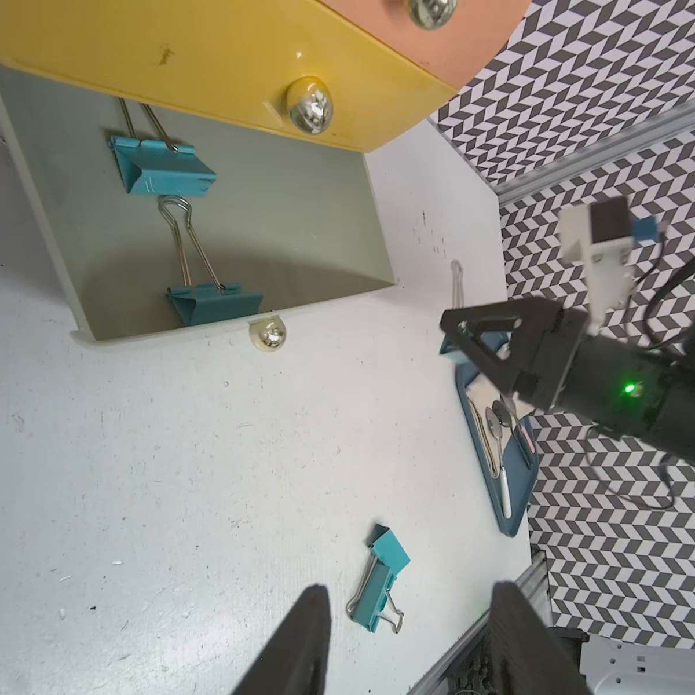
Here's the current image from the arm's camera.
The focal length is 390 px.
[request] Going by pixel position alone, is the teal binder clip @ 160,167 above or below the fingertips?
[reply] Above.
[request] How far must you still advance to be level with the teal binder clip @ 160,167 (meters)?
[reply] 0.205 meters.
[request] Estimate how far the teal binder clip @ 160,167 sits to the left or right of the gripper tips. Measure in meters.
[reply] Left by 0.143 meters.
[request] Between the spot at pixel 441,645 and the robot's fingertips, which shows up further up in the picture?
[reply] The robot's fingertips.
